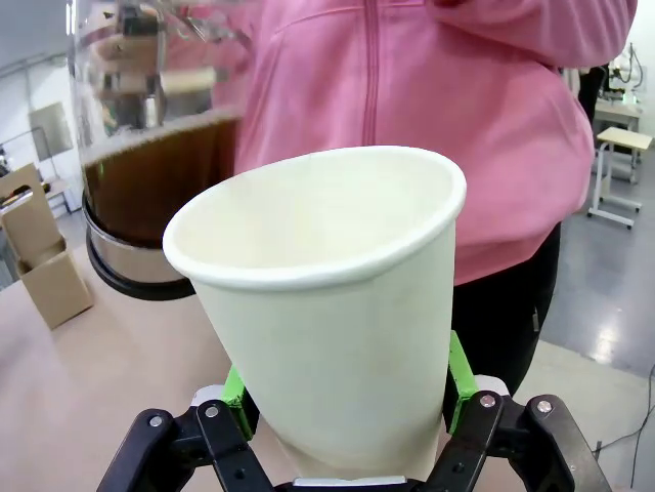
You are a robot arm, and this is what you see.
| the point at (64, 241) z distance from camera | 48.0 cm |
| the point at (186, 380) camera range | 31.8 cm |
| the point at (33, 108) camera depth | 403.0 cm |
